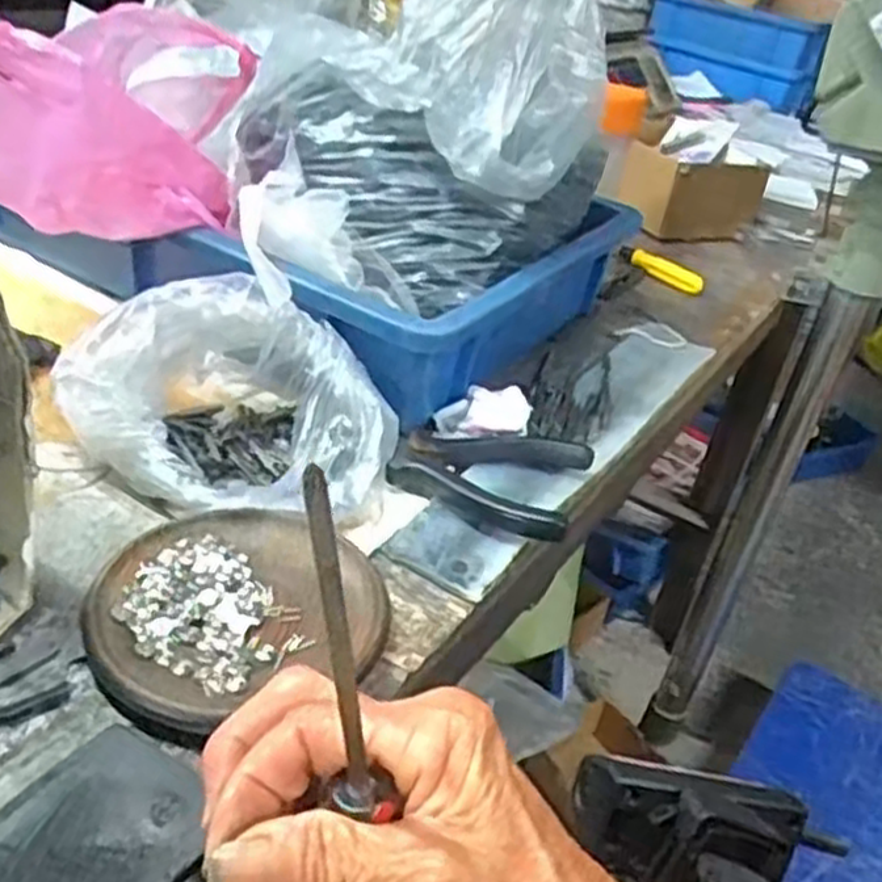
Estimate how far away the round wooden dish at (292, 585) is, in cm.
36.0
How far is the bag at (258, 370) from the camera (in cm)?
43.7
